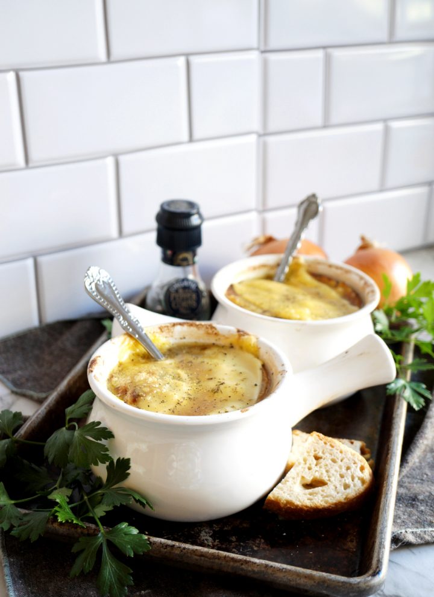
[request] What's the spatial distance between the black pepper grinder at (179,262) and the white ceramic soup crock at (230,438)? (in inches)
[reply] Approximately 9.0 in
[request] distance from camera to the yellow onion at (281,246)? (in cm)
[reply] Approximately 88.8 cm
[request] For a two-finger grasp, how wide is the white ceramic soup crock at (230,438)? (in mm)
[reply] Approximately 110 mm
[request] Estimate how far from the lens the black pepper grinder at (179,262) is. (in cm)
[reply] Approximately 82.3 cm
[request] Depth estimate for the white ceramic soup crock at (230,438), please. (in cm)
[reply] Approximately 62.3 cm
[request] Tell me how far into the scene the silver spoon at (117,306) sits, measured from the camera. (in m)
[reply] Approximately 0.693 m
